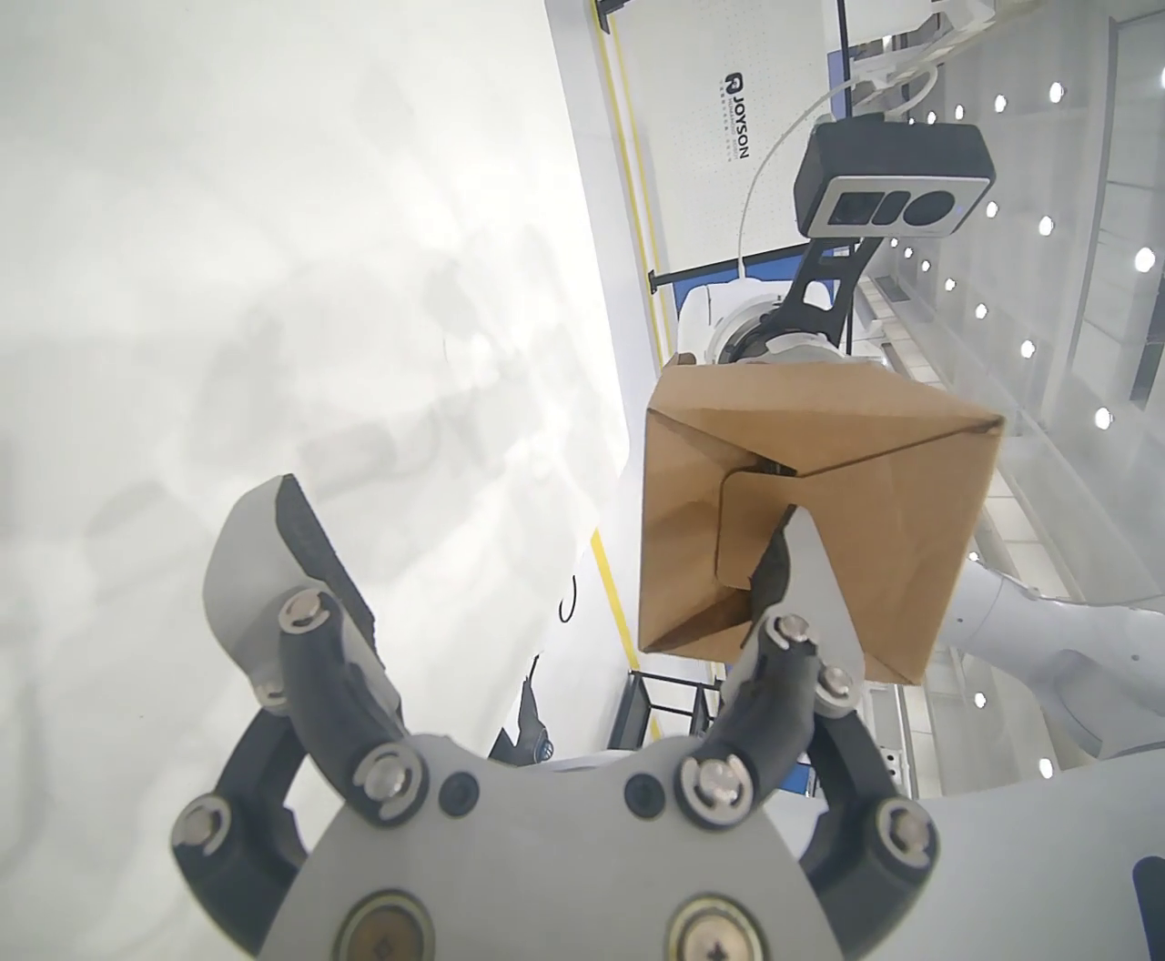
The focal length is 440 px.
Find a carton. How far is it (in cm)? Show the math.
Pixel: (864, 474)
Edges: (644, 488), (973, 531)
Size in the image = √((973 − 644)² + (531 − 488)²) = 332 px
Real size ≈ 8.7 cm
Depth = focal length × real size ÷ size in the image = 440 × 8.7 ÷ 332 = 11.5 cm
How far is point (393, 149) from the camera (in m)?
0.259
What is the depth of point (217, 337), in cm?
17.6
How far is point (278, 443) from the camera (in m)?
0.201
